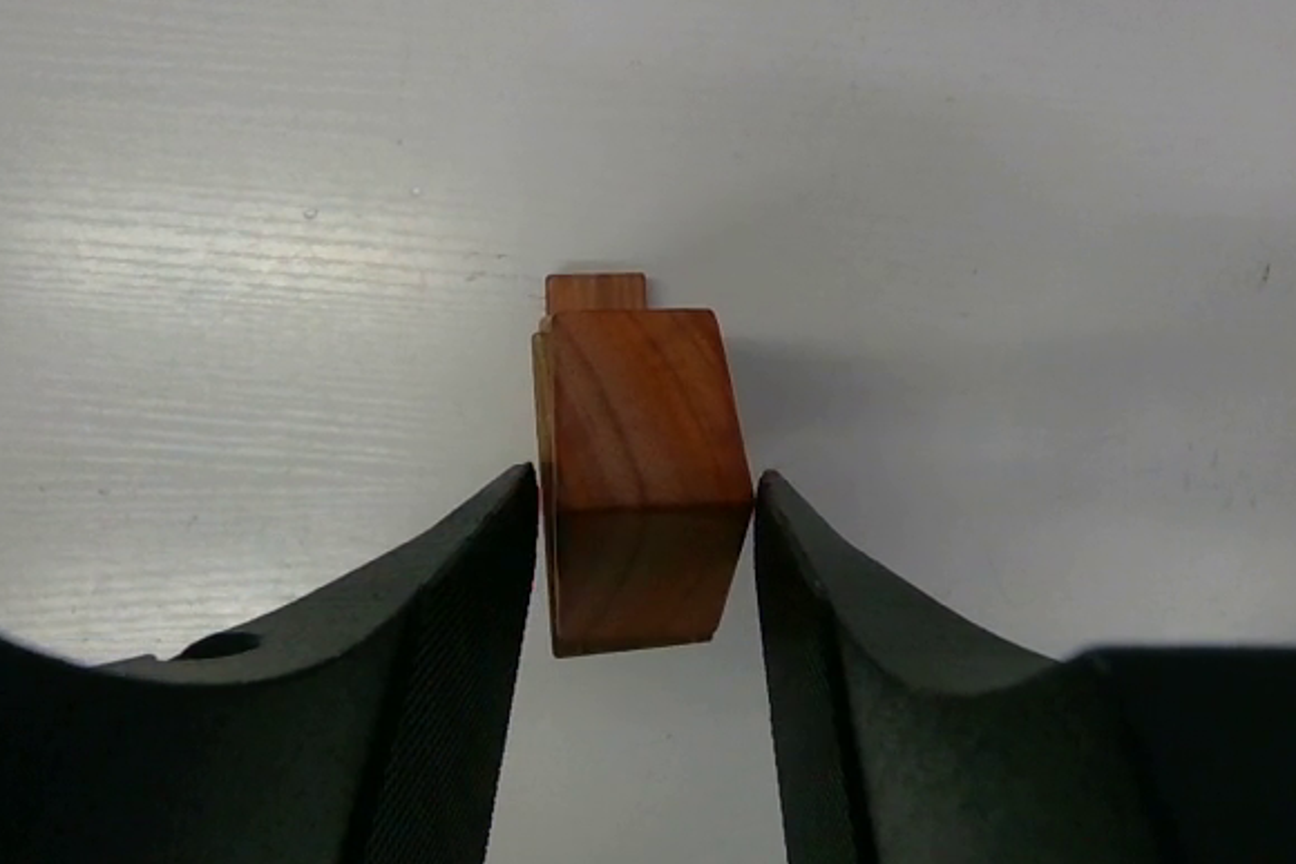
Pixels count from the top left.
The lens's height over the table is 27.7 cm.
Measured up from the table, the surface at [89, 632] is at 0.0 cm.
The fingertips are 12.9 cm off the table.
